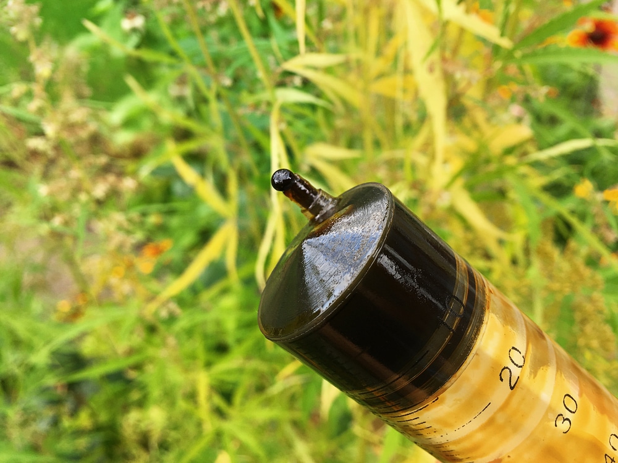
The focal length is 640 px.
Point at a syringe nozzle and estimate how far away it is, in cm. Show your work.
Position in the image: (303, 194)
Opposite edges: (273, 173), (329, 212)
Size in pixels = √((329 - 273)² + (212 - 173)²) = 68 px
Real size ≈ 1.2 cm
Depth = focal length × real size / size in pixels = 640 × 1.2 / 68 = 11.3 cm
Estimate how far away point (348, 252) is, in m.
0.106
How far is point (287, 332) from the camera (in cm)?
10.8
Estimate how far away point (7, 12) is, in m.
0.149
